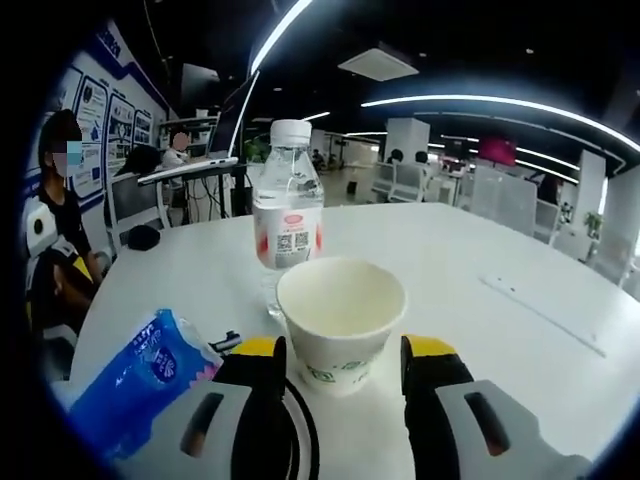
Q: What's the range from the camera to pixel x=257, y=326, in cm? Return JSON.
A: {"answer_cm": 18.6}
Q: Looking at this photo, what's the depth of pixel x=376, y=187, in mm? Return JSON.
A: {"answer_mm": 3295}
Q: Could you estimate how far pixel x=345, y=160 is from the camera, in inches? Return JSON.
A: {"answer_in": 191.6}
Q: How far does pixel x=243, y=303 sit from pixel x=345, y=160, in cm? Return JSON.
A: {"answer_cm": 509.7}
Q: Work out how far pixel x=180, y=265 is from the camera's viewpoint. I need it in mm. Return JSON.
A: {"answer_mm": 259}
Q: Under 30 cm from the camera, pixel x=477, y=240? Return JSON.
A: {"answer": false}
